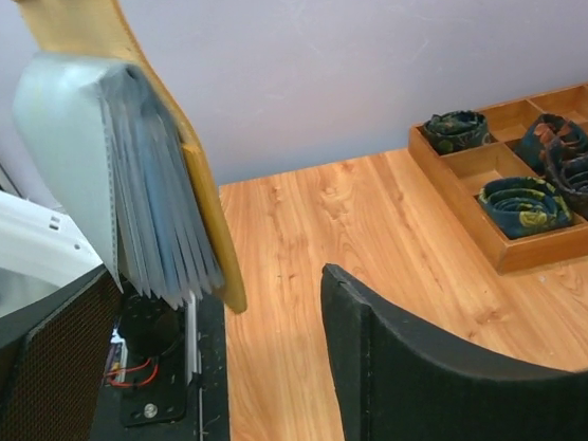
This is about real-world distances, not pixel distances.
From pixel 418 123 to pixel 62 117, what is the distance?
2.276ft

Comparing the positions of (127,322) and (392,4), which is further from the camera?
(392,4)

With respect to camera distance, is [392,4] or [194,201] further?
[392,4]

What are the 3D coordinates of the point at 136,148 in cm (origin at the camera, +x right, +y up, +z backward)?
(-3.7, 1.7, -10.2)

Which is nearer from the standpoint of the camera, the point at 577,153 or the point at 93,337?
the point at 93,337

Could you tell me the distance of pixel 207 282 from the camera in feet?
0.41

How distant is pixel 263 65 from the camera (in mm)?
643

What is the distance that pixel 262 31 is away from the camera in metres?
0.61

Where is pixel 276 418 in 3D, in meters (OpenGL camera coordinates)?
(-0.018, -0.193, -0.445)

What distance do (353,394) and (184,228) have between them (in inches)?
2.24

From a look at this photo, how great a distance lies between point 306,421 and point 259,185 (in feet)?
1.24

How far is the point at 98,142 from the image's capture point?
0.329 feet

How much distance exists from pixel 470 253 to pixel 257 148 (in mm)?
347

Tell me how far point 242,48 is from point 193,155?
0.56 m

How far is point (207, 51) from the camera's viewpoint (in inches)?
24.24

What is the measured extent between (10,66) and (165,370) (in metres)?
0.45

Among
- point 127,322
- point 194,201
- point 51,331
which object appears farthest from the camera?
point 127,322

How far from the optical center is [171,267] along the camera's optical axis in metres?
0.12

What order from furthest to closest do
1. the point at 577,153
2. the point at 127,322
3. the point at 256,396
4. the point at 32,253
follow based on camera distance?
the point at 577,153
the point at 256,396
the point at 127,322
the point at 32,253

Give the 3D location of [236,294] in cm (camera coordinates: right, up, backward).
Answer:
(-1.7, -2.2, -13.2)

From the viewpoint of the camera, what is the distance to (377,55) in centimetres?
66.0

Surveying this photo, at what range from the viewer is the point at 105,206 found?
0.11 meters

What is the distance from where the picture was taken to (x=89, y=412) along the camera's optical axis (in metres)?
0.11
